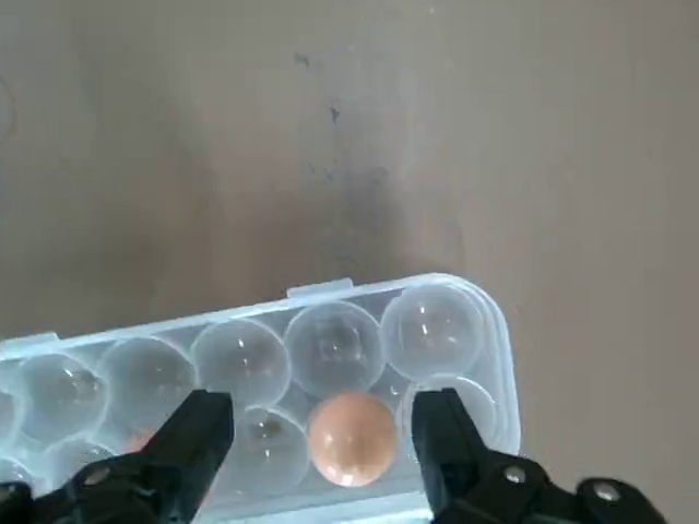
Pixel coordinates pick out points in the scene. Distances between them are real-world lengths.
The segment joining the spot at (117, 174) and the spot at (563, 395) has a length of 0.271 m.
Judging by eye, the spot at (488, 251) is 0.225 m from the camera.
The scene depth at the spot at (117, 174) is 0.222 m.
